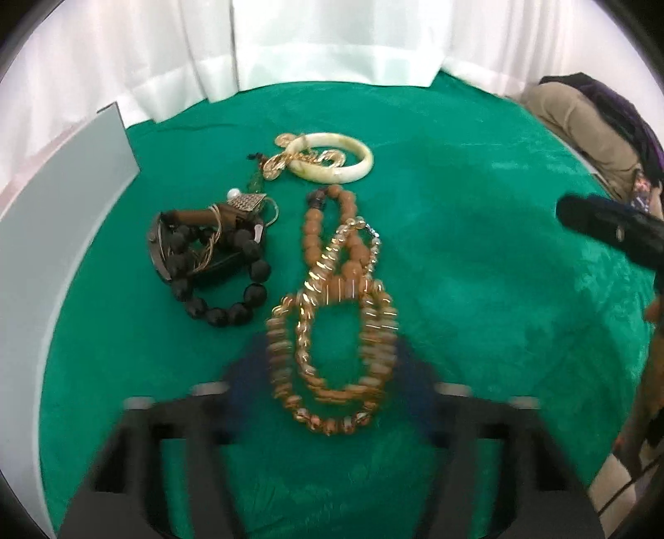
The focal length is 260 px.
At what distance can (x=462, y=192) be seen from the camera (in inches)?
8.41

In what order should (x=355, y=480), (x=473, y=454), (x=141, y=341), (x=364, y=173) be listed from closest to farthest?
(x=473, y=454) < (x=355, y=480) < (x=141, y=341) < (x=364, y=173)

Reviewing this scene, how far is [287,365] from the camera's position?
4.86 inches

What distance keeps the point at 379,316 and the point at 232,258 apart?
92 millimetres

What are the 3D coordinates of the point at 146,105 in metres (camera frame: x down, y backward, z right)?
(-0.315, -0.302, -0.339)

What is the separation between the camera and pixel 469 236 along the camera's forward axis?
182 mm

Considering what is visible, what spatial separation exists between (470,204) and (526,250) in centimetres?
6.7

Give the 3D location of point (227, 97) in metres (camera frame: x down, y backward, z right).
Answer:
(-0.330, -0.359, -0.188)

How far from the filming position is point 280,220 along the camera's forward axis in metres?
0.188

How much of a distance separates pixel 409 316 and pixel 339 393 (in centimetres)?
6.2

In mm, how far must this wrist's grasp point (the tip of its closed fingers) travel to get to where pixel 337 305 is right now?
26

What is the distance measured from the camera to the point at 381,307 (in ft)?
0.450

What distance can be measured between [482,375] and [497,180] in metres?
0.225

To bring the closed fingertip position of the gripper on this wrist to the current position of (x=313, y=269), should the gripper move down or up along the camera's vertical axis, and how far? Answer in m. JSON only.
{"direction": "up", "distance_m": 0.039}

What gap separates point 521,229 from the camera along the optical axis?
191 mm

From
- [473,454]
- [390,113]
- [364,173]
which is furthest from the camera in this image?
[390,113]

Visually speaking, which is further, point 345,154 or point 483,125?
point 483,125

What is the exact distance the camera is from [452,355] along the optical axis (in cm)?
13.0

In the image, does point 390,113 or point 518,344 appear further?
point 390,113

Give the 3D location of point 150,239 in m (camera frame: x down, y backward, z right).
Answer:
(-0.022, -0.123, -0.105)

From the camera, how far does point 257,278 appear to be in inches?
5.38

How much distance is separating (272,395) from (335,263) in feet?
0.275

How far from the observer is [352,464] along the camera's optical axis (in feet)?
0.324

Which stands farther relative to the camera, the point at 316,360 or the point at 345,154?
the point at 345,154

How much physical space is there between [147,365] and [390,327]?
0.480ft

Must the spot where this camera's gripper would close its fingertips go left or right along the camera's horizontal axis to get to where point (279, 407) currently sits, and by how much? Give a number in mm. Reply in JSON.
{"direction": "left", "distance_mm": 25}

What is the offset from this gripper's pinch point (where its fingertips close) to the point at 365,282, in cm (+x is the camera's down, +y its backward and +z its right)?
(-3.1, -1.3, 2.0)
